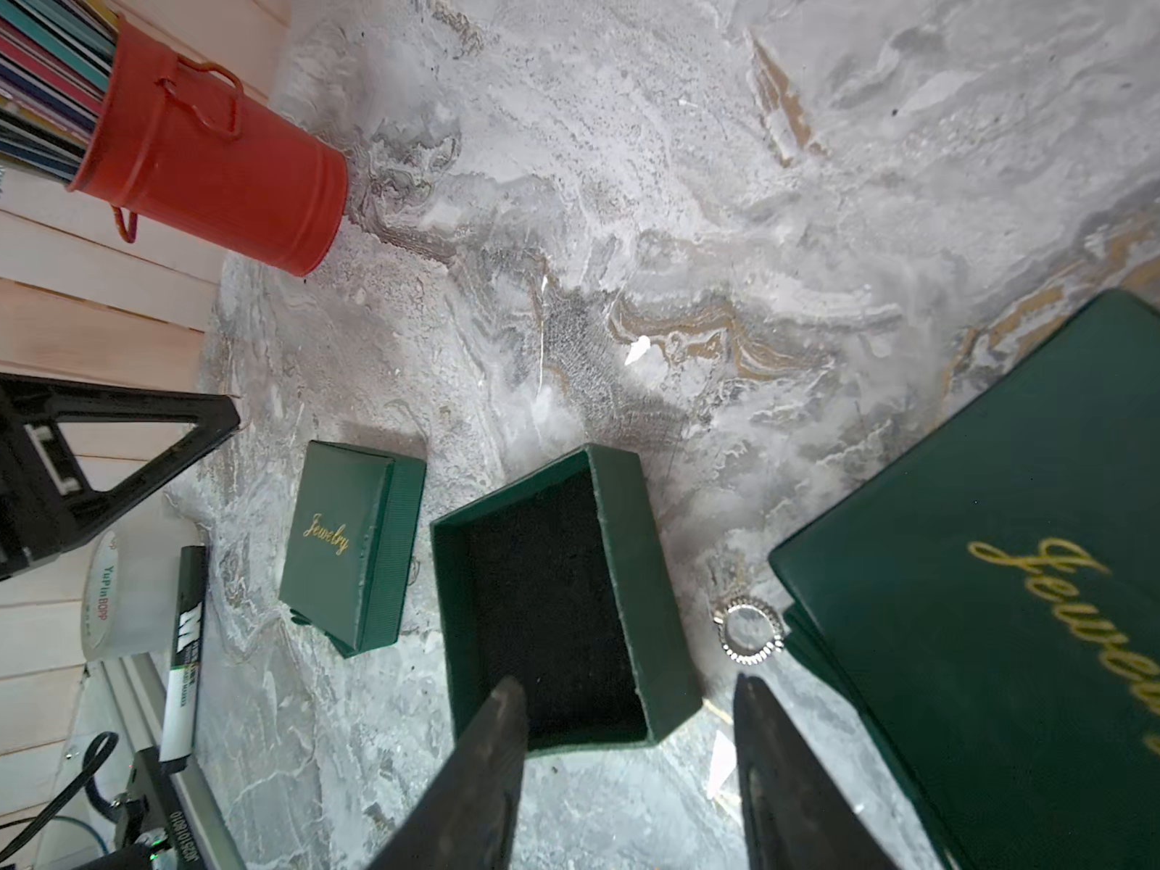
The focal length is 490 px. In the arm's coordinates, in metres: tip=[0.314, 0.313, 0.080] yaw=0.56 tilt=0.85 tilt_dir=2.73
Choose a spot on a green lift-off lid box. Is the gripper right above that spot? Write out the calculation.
Green lift-off lid box: pixel (360, 484)
Where the gripper would land: (754, 646)
Offset right in the picture ≈ -0.186 m
Offset up in the picture ≈ 0.053 m
Picture right, in the arm's axes = (cos(yaw), sin(yaw)) = (cos(0.56), sin(0.56)) = (0.847, 0.531)
Picture up, in the arm's axes = (-sin(yaw), cos(yaw)) = (-0.531, 0.847)
Move = offset right × picture right + offset up × picture up = -0.186 × (0.847, 0.531) + 0.053 × (-0.531, 0.847) = (-0.186, -0.054) m
New position = tip + move = (0.314, 0.313) + (-0.186, -0.054) = (0.128, 0.259) m
Distance to move = √((-0.186)² + (-0.054)²) = 0.194 m
Lined up (within 0.02 m)? 0.194 ≥ 0.02, so no
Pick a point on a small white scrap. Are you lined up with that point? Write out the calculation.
Small white scrap: pixel (718, 765)
Where the gripper would land: (754, 646)
Offset right in the picture ≈ -0.013 m
Offset up in the picture ≈ -0.034 m
Picture right, in the arm's axes = (cos(yaw), sin(yaw)) = (cos(0.56), sin(0.56)) = (0.847, 0.531)
Picture up, in the arm's axes = (-sin(yaw), cos(yaw)) = (-0.531, 0.847)
Move = offset right × picture right + offset up × picture up = -0.013 × (0.847, 0.531) + (-0.034) × (-0.531, 0.847) = (0.007, -0.036) m
New position = tip + move = (0.314, 0.313) + (0.007, -0.036) = (0.321, 0.277) m
Distance to move = √(0.007² + (-0.036)²) = 0.037 m
Lined up (within 0.02 m)? 0.037 ≥ 0.02, so no
